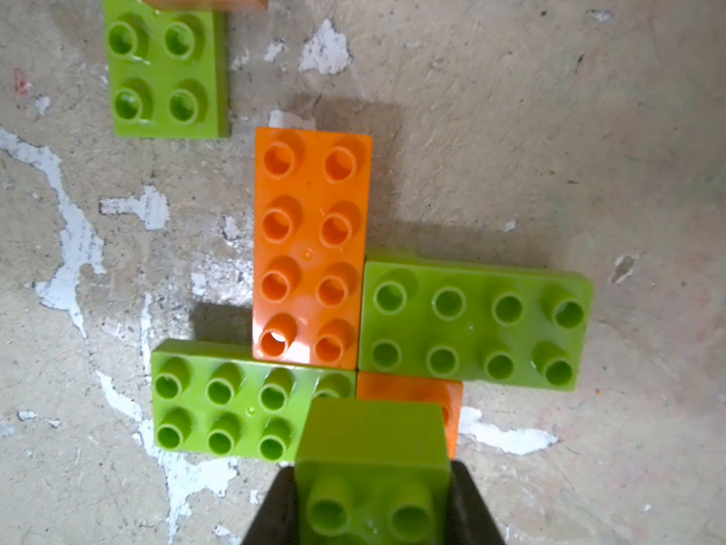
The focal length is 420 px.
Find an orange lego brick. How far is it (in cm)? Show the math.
Location: (311, 166)
Edge pixels: (299, 364), (315, 131)
Apparent size = sqrt((315 - 299)**2 + (364 - 131)**2) = 234 px
True size ~ 6.3 cm
Depth = focal length * true size / apparent size = 420 * 6.3 / 234 = 11.3 cm
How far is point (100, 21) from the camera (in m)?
0.127
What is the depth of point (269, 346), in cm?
12.3
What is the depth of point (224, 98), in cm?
12.6
